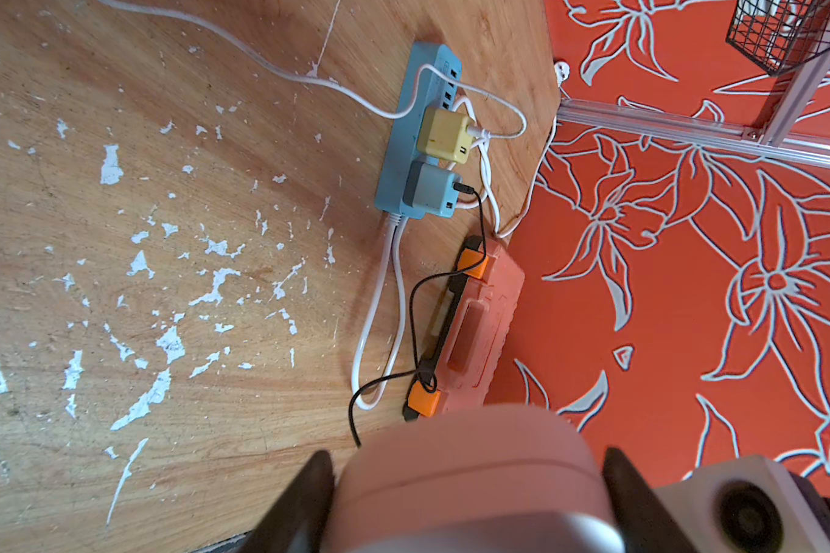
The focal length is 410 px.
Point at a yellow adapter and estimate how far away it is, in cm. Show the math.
Pixel: (443, 137)
Endpoints: (421, 130), (474, 140)
Span in pixels = sqrt((474 - 421)^2 + (140 - 130)^2) = 54 px
Actual span ≈ 5.0 cm
Depth = focal length * actual span / span in pixels = 410 * 5.0 / 54 = 38.0 cm
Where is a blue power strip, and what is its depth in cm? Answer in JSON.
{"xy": [435, 92], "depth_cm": 39.6}
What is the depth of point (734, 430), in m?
0.664
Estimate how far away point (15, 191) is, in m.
0.182
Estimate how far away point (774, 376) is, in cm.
66.6
